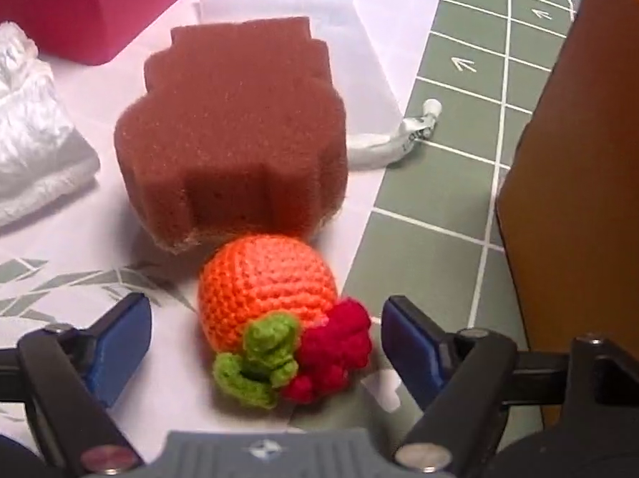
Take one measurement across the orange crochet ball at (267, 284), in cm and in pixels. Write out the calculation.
Actual span ≈ 3.9 cm
Edges: (199, 306), (327, 265)
Span in pixels = √((327 - 199)² + (306 - 265)²) = 134 px
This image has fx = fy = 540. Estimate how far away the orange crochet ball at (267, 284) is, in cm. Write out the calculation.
Distance from the camera = focal length × actual span / span in pixels = 540 × 3.9 / 134 = 15.7 cm
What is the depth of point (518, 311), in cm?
18.3
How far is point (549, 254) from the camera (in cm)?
16.6
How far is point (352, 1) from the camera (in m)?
0.320
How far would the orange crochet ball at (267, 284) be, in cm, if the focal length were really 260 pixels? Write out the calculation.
Distance from the camera = focal length × actual span / span in pixels = 260 × 3.9 / 134 = 7.6 cm
